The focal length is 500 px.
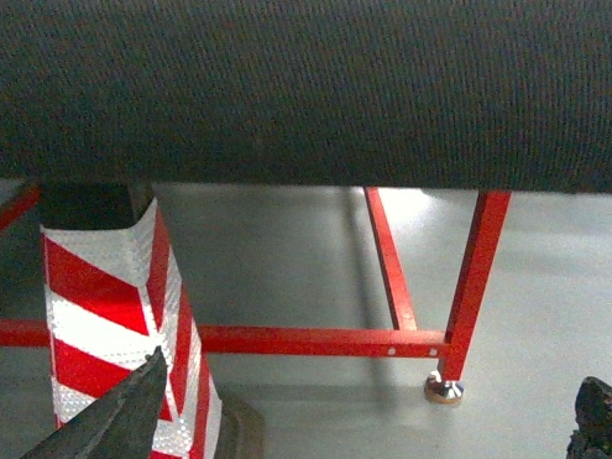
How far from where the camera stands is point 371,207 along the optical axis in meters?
1.483

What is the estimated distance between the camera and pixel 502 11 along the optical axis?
0.390 ft

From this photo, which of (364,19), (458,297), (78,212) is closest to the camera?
(364,19)

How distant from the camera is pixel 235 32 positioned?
11.8 centimetres

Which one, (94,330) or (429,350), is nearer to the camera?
(94,330)

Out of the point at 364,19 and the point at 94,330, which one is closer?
the point at 364,19

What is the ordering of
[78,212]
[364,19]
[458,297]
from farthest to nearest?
[458,297]
[78,212]
[364,19]

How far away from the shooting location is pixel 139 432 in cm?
8.7

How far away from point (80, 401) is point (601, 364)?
3.575 feet

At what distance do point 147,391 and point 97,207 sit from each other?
1.541ft

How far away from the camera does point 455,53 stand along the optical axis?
0.394ft

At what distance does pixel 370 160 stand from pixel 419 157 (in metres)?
0.013

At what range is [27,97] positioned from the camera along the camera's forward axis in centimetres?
12.7

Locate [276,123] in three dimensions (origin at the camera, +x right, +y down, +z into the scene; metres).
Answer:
(-0.008, -0.027, 0.128)

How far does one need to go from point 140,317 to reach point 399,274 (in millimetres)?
722

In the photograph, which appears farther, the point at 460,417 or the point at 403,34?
the point at 460,417

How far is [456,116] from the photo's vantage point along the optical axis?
0.417ft

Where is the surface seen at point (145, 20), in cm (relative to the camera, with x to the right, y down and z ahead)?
(-3.7, -4.8, 11.7)

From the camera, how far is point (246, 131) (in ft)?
0.427

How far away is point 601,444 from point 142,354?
56.5 centimetres

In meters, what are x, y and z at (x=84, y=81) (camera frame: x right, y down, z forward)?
(-0.055, -0.037, 0.125)

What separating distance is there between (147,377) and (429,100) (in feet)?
0.300

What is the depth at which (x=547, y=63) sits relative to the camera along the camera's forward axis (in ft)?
0.401
